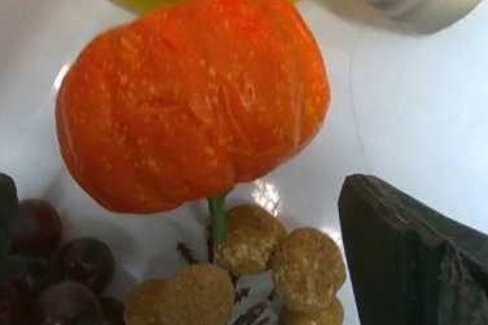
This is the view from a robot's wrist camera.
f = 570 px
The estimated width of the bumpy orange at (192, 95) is 47 mm.
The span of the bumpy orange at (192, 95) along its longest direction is 70 mm.
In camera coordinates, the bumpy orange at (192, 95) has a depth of 131 mm.
